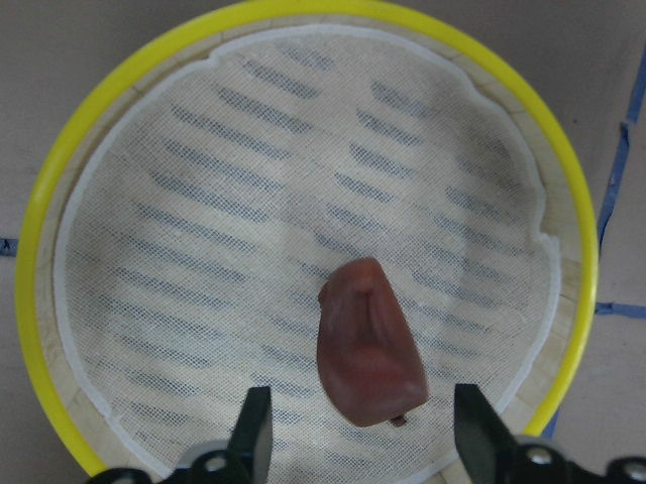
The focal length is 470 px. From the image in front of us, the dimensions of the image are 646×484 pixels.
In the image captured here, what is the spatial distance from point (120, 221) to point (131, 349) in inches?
2.16

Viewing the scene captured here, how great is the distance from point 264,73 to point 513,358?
0.17 meters

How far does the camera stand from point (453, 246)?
21.7cm

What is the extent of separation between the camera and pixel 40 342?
0.17 meters

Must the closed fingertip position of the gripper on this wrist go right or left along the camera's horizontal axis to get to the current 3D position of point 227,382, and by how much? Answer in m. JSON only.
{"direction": "left", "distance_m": 0.057}

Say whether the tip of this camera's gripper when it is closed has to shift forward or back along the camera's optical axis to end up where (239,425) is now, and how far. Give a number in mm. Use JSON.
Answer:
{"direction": "back", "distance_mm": 32}

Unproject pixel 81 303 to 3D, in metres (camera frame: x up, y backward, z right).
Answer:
(-0.024, -0.186, -0.097)

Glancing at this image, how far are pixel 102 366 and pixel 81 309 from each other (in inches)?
1.04

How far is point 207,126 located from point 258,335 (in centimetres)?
9.2

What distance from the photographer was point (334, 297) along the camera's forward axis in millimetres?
202

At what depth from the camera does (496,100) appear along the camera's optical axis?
18.7 centimetres

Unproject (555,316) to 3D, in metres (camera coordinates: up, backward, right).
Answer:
(-0.033, -0.217, 0.106)

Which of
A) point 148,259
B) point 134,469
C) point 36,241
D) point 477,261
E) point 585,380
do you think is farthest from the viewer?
point 585,380

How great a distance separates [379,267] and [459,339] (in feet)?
0.19

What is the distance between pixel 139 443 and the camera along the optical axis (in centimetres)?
20.3

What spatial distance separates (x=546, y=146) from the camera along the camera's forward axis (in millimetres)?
189

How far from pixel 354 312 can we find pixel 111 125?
119 millimetres

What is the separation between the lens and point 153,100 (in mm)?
176

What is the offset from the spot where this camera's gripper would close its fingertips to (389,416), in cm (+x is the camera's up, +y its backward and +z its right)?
(-1.8, -4.4, 1.5)

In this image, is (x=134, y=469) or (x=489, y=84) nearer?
(x=134, y=469)

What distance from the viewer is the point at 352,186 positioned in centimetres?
20.4

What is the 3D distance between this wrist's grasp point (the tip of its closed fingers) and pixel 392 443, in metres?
0.09

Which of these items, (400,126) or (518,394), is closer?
(400,126)

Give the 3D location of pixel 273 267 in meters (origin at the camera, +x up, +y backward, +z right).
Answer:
(-0.010, -0.204, -0.023)

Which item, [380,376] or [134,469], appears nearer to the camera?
[134,469]

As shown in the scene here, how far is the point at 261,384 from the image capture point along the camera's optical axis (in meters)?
0.21

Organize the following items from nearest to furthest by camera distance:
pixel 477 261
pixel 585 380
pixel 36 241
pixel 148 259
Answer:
pixel 36 241
pixel 148 259
pixel 477 261
pixel 585 380
